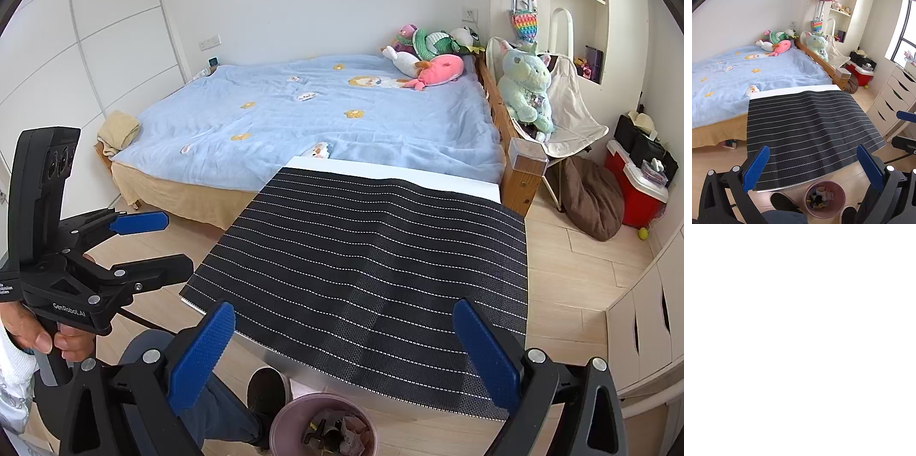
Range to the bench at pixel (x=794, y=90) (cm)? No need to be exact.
42 centimeters.
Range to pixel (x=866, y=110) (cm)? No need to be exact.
116 centimeters.
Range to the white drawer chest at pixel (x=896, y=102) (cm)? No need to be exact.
68 centimeters.
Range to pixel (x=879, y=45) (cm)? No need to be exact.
110 centimeters.
